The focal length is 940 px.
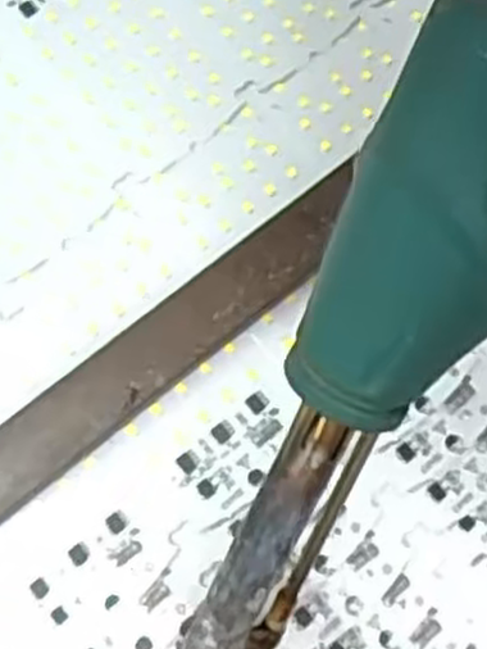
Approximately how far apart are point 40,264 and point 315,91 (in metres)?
0.10

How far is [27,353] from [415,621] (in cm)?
13.1

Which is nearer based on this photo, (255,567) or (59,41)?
(255,567)

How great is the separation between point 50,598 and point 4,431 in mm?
45

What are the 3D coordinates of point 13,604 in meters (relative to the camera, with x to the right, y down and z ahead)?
(-0.061, 0.073, 0.262)

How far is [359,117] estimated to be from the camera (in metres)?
0.29

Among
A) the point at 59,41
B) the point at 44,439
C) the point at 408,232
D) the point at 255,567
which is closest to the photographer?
the point at 408,232

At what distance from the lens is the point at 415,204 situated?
6.58 inches

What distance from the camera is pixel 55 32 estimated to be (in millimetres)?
296

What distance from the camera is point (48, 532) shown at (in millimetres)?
264

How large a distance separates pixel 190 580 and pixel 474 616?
79mm

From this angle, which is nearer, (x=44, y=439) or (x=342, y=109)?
(x=44, y=439)

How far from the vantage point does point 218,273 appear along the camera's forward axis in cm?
27.3

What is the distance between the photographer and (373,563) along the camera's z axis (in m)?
0.27

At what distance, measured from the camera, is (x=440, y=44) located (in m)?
0.16

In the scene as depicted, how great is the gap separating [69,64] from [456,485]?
17.3 centimetres

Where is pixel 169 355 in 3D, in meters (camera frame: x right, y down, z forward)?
(-0.021, 0.008, 0.267)

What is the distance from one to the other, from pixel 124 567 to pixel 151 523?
0.01 m

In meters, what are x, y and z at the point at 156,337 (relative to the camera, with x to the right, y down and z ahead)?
(-0.024, 0.003, 0.268)

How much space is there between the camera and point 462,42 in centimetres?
15.8

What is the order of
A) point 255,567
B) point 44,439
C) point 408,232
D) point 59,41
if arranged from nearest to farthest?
point 408,232 < point 255,567 < point 44,439 < point 59,41

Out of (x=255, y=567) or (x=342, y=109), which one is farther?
(x=342, y=109)

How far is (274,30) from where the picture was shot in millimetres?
300
